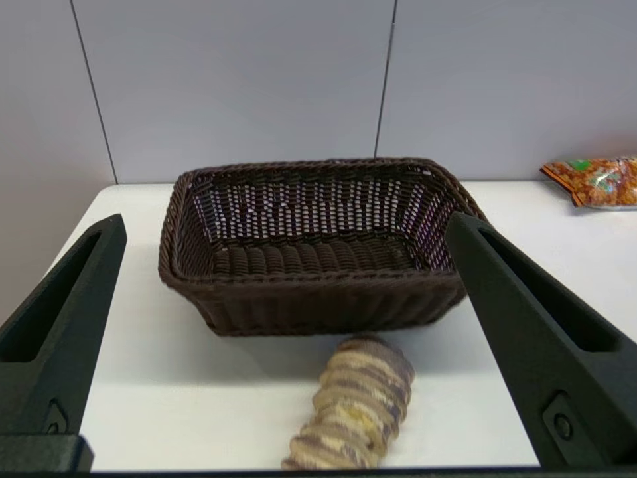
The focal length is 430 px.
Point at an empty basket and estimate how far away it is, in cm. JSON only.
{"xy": [320, 306], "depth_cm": 37.5}
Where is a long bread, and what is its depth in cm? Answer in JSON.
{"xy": [356, 405], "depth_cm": 31.6}
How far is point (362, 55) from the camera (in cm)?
55.4
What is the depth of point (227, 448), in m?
0.337
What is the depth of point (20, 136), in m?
0.636
